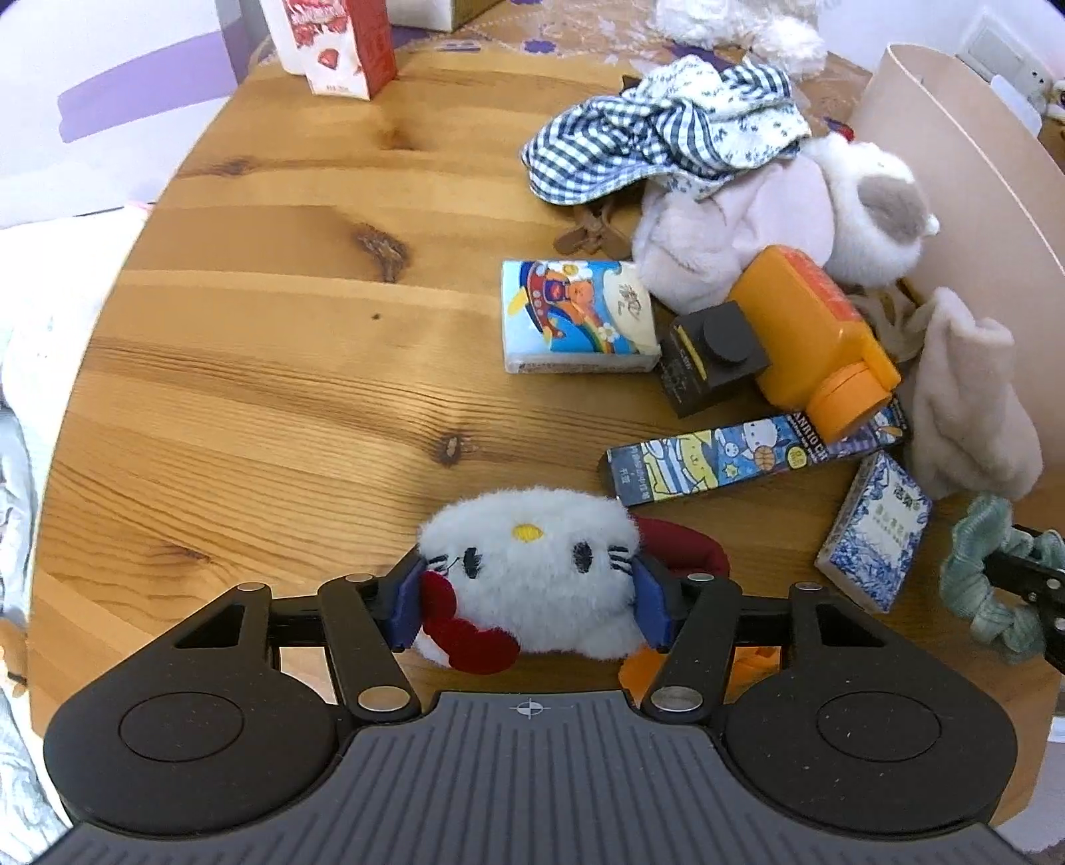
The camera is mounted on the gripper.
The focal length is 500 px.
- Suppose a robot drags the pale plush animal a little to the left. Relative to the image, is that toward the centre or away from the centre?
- toward the centre
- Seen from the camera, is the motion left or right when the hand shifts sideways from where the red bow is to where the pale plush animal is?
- right
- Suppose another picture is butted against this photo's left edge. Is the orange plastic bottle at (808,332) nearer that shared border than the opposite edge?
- no
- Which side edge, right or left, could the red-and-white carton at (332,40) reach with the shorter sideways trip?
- left
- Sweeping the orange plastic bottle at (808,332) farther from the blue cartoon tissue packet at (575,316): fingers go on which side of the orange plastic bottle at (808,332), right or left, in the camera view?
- left
